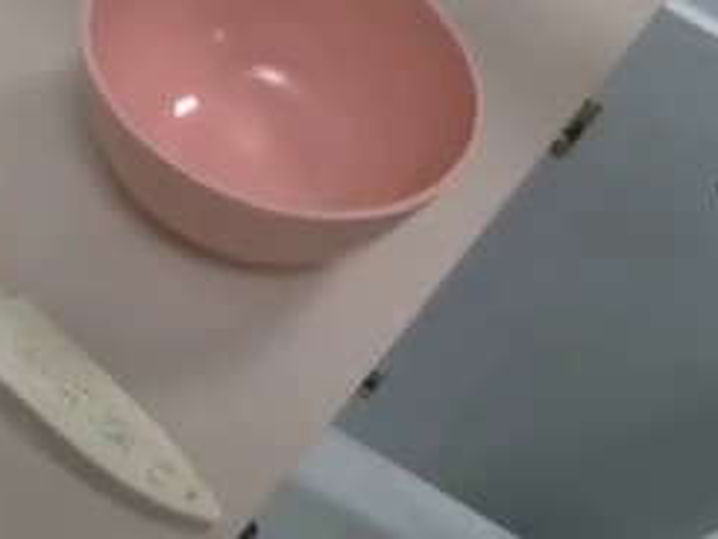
Tell me which of the spot at pixel (443, 364) and the spot at pixel (379, 200) is more distant from the lens. Answer in a sentence. The spot at pixel (443, 364) is the more distant one.
Tell me which of the spot at pixel (27, 367) and the spot at pixel (209, 57) is more distant from the lens. Answer in a sentence. The spot at pixel (209, 57) is the more distant one.
Tell me which of the spot at pixel (347, 33) and the spot at pixel (388, 499) is more distant from the lens. Answer in a sentence. The spot at pixel (388, 499) is the more distant one.
Depth of the spot at pixel (153, 121) from the viewer? (Unit: m) Answer in a sentence. That's 0.354 m.
